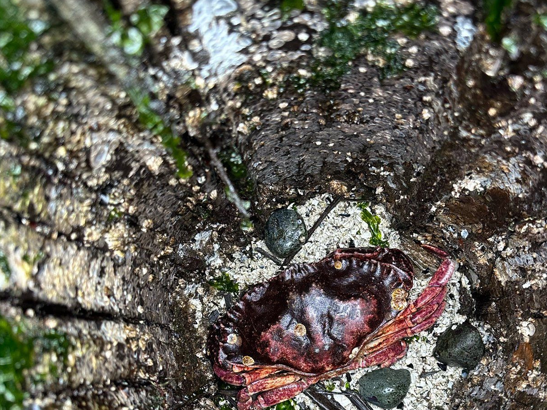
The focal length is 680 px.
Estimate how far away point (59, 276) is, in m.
0.276
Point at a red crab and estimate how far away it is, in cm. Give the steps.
Position in the image: (322, 323)
Edges: (214, 372), (452, 265)
Size in the image = √((452 - 214)² + (372 - 265)²) = 261 px
Physical size ≈ 14.3 cm
Distance from the camera = focal length · physical size / size in the image = 680 · 14.3 / 261 = 37.3 cm
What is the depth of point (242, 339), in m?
0.372
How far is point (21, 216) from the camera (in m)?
0.257
